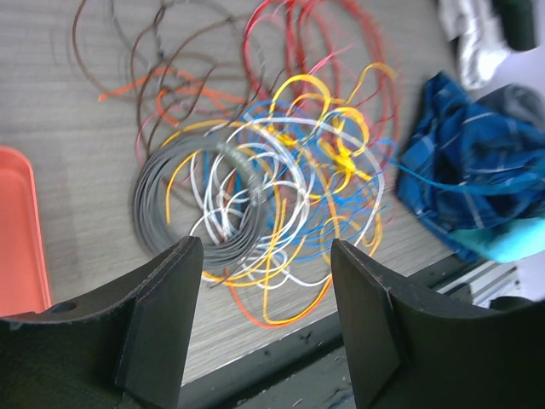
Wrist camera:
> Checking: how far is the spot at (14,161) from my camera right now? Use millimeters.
I'd say 208 millimeters.
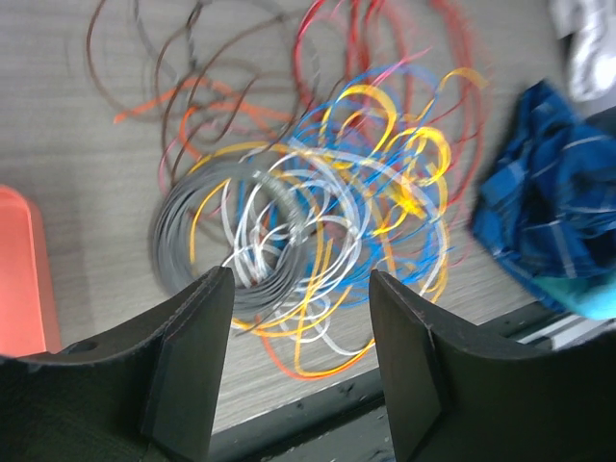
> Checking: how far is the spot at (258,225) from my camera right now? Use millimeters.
I'd say 311 millimeters.
